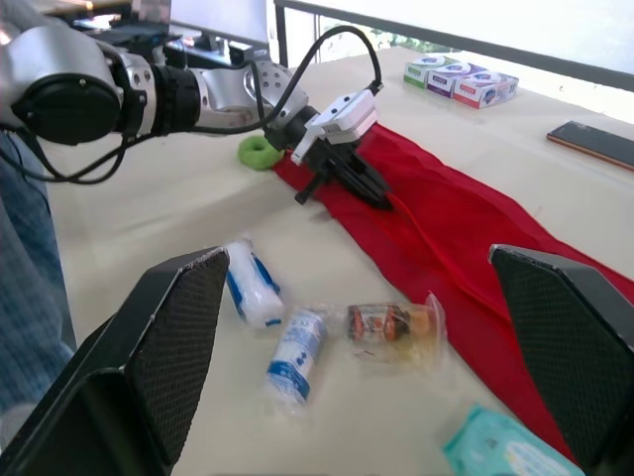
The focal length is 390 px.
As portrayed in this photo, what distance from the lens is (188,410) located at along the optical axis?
0.074m

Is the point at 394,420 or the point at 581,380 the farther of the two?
the point at 394,420

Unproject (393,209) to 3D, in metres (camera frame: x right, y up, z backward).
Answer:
(0.081, 0.033, -0.414)

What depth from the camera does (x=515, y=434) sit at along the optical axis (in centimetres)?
22.3

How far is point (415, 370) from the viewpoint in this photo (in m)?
0.280

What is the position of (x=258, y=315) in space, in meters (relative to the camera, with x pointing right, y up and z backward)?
(-0.048, -0.060, -0.308)

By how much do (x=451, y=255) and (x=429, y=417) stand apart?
0.501 ft

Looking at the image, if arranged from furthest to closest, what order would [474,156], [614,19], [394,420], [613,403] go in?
[614,19]
[474,156]
[394,420]
[613,403]

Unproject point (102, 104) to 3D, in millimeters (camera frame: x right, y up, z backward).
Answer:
(-167, 106, -297)

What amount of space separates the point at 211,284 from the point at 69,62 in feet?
0.935

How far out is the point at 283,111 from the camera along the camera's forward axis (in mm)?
402

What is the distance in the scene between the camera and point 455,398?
10.35 inches

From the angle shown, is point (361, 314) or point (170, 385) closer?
point (170, 385)

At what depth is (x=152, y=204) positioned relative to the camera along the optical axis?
45.0 cm

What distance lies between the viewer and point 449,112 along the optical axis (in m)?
0.617

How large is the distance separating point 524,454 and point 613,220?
0.980 feet

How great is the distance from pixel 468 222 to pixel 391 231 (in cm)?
7.6

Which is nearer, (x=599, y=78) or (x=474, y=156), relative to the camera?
(x=474, y=156)

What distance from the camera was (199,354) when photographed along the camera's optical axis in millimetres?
80

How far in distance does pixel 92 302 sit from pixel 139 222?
112mm

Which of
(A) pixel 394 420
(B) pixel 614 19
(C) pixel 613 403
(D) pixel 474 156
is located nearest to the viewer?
(C) pixel 613 403

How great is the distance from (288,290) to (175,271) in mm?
272

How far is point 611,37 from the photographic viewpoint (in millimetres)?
672
